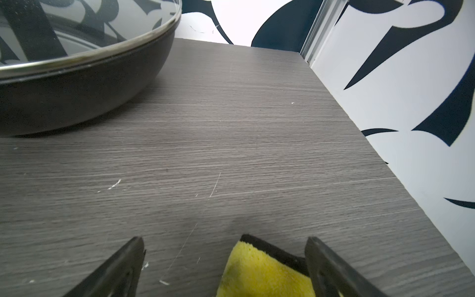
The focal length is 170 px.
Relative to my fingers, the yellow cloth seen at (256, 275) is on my right.
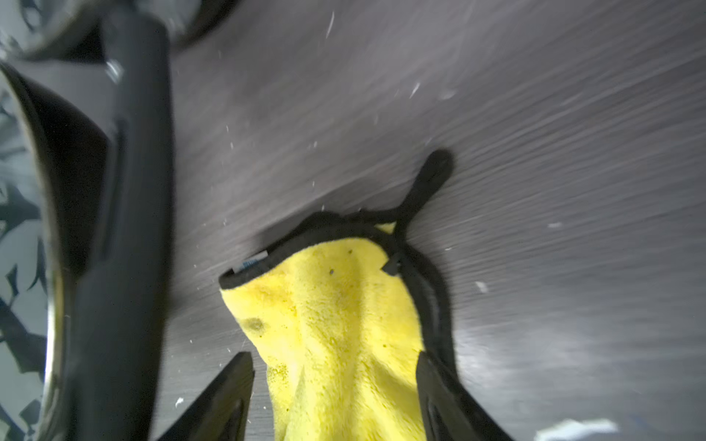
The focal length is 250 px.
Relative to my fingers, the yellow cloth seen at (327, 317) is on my left.
